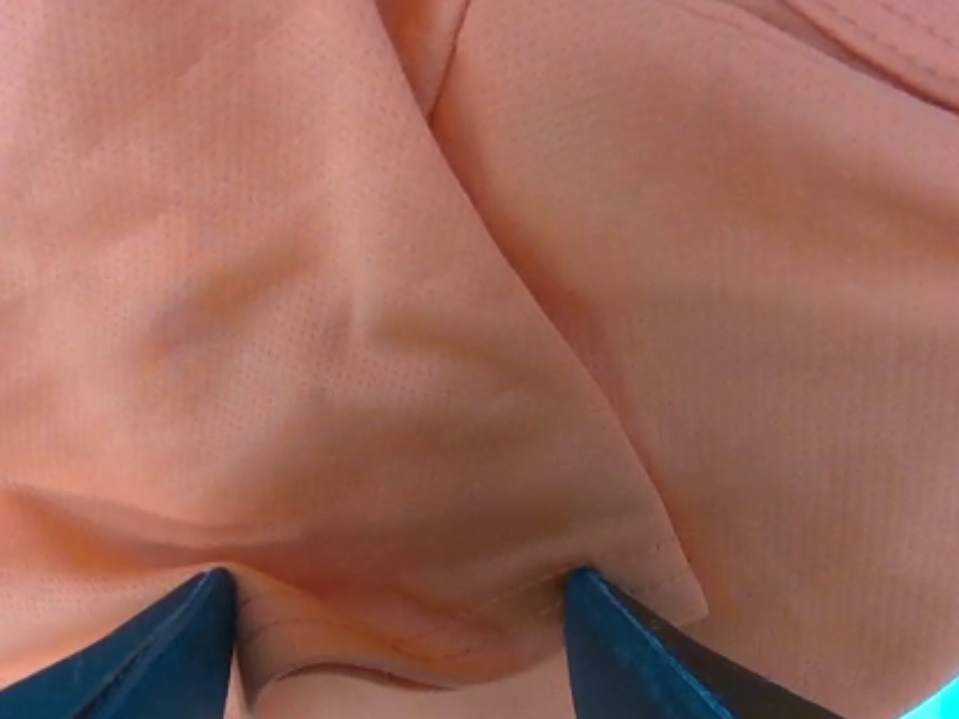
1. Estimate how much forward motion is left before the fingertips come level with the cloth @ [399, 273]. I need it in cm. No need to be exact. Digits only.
2
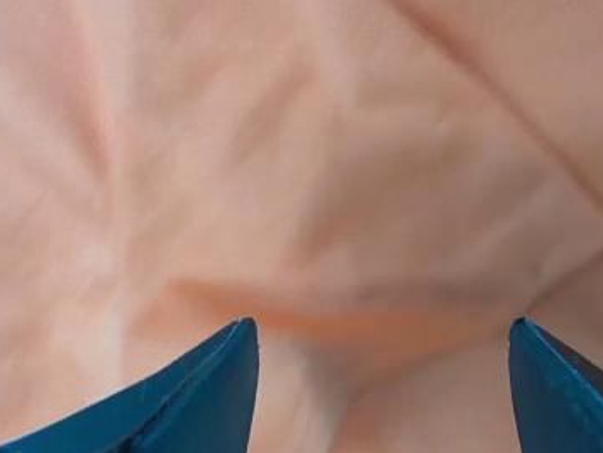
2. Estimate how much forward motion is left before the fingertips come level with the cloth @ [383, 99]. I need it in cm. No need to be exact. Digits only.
5
